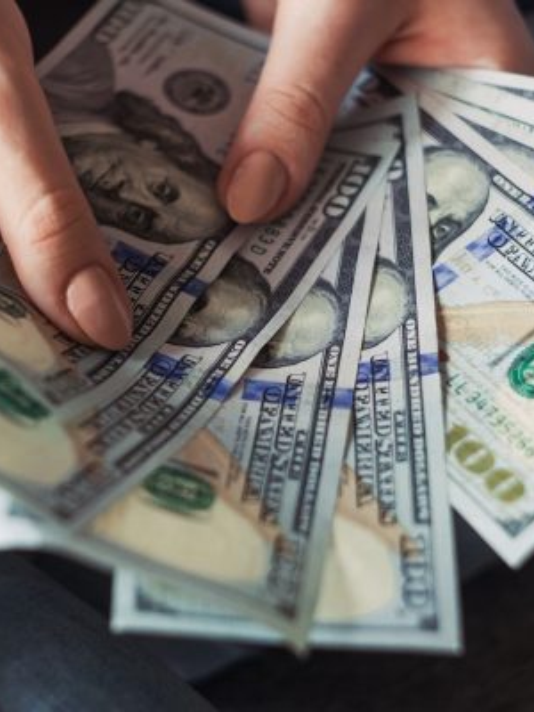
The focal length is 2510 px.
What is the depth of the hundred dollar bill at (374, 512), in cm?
51.3
